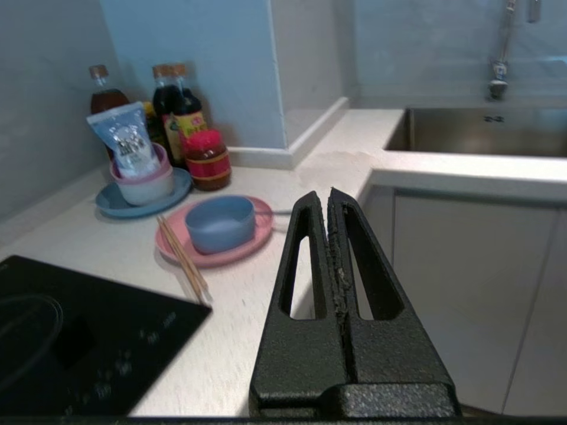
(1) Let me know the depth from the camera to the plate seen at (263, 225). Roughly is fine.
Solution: 64 centimetres
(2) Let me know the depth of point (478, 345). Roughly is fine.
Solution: 98 centimetres
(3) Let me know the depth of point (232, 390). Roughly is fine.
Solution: 40 centimetres
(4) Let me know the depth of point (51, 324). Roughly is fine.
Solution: 52 centimetres
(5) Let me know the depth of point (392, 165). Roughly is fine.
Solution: 82 centimetres
